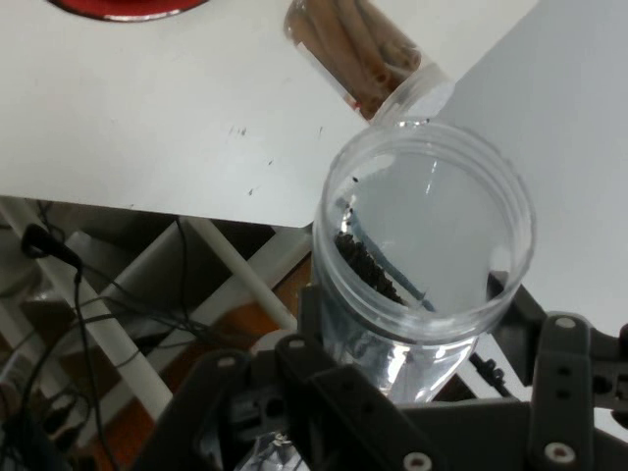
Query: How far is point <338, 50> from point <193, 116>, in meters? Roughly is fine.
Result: ~0.12 meters.
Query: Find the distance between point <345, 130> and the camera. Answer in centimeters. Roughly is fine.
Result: ~70 centimeters.
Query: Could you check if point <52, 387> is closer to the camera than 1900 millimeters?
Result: Yes.
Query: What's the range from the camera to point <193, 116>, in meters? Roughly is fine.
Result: ~0.46 meters.
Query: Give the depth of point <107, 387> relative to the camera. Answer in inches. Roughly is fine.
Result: ~60 inches.
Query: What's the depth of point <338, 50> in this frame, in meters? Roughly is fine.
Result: ~0.42 meters.
